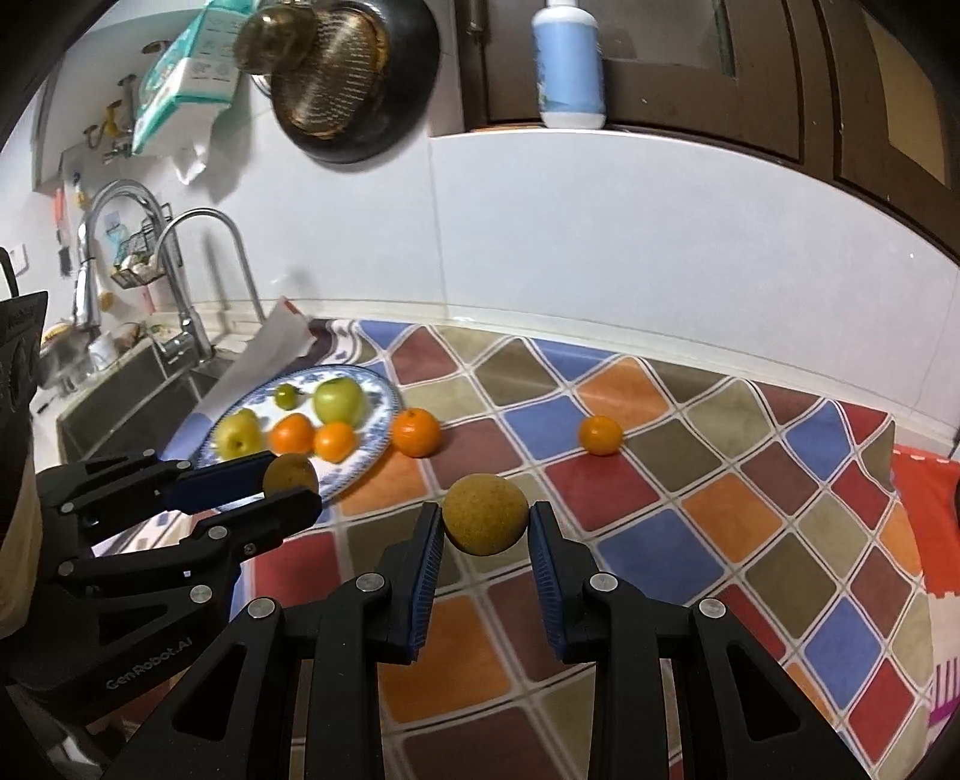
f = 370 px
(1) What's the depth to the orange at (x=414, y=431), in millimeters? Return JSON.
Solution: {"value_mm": 285}
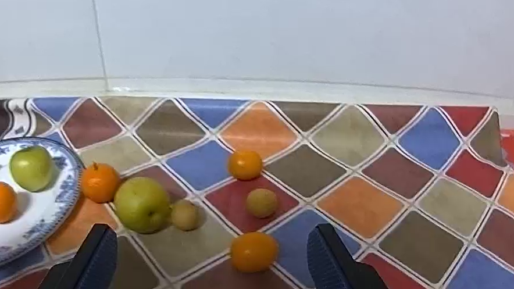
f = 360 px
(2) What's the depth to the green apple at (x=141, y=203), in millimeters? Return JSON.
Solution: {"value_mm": 293}
